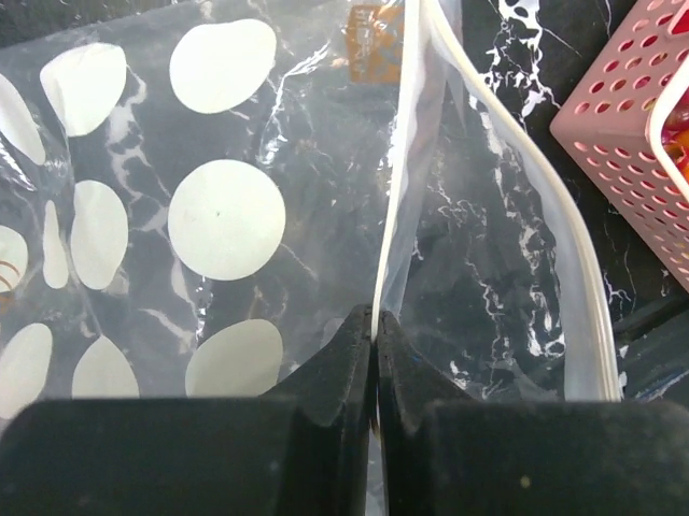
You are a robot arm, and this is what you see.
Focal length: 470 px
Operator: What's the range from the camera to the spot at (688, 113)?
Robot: 25.8 cm.
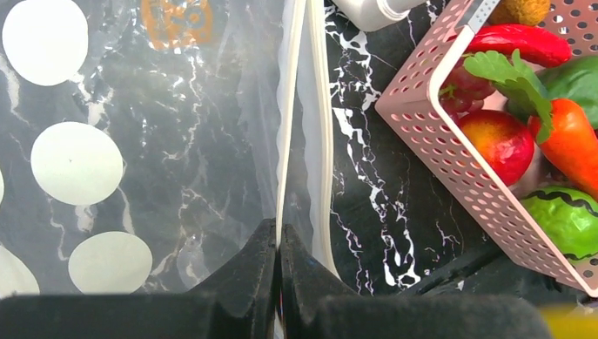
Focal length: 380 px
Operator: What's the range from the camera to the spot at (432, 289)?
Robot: 39.3 cm.
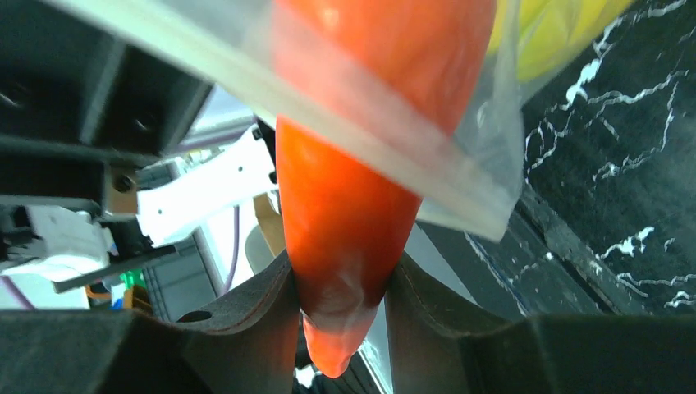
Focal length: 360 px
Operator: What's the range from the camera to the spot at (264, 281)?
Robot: 9.7 cm.
